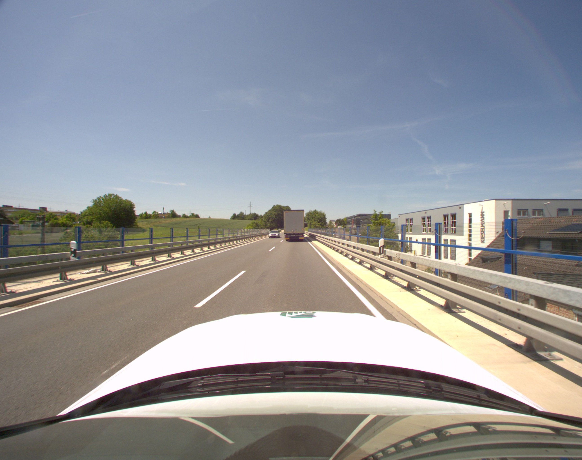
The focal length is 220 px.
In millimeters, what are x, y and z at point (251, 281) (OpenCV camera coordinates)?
(-1335, 1617, 6701)

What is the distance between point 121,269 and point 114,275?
105cm

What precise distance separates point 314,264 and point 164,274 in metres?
6.03

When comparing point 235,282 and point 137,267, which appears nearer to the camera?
point 235,282

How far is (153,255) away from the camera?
10019 mm

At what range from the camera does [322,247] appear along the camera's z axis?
57.2 feet

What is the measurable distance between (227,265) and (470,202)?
62.7 meters

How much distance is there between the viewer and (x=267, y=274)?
781cm

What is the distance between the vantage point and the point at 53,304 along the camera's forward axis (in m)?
4.82

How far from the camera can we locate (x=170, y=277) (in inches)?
300

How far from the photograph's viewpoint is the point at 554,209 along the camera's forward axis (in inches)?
1779

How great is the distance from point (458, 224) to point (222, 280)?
6677 centimetres

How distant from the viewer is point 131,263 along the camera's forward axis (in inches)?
361

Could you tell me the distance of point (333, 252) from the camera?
44.3ft

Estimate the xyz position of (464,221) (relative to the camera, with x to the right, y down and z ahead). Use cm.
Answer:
(4231, -174, 5431)

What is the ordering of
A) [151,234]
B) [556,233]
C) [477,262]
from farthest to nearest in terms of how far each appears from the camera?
[477,262] > [556,233] > [151,234]

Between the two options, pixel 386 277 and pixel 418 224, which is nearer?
pixel 386 277

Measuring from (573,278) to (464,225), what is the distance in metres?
46.2

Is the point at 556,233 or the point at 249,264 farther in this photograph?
the point at 556,233

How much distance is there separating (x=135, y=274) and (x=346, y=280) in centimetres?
769

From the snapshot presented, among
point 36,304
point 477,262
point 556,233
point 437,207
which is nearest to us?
point 36,304

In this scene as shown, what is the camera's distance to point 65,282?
21.0ft

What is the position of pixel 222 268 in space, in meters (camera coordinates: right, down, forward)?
(-3.04, 1.64, 9.10)
